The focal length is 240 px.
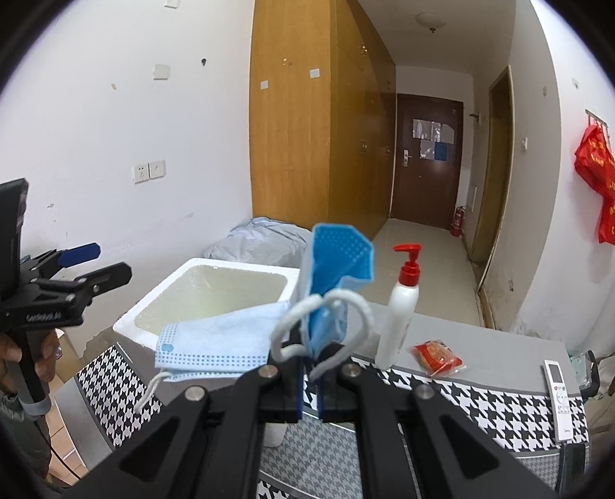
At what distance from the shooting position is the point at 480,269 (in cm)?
206.4

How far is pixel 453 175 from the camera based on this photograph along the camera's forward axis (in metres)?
2.975

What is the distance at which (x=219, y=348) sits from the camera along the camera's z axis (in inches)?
4.95

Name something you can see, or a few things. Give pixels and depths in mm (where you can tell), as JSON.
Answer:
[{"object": "blue face mask", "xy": [230, 340], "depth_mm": 131}, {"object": "red snack packet", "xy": [438, 357], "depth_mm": 311}, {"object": "white remote", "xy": [557, 399]}]

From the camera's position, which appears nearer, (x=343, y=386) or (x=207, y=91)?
(x=343, y=386)

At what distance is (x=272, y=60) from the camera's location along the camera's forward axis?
117.1cm

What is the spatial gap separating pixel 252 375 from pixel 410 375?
1.099ft

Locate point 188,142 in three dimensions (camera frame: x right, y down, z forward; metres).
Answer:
(-0.636, -0.586, 1.076)

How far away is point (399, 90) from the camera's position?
2.867 metres

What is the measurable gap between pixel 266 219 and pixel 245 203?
0.185 meters

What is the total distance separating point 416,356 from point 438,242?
293.5cm

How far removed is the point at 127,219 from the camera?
87.3 centimetres

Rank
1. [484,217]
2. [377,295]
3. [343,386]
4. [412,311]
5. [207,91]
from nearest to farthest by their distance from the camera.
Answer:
[343,386], [412,311], [207,91], [377,295], [484,217]

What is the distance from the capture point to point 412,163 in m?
3.233

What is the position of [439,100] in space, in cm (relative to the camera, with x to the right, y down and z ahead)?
(194.2, -225.1, 263.4)

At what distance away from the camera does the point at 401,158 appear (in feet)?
10.776

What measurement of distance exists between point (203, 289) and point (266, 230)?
1.216 meters

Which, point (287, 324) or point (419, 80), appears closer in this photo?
point (287, 324)
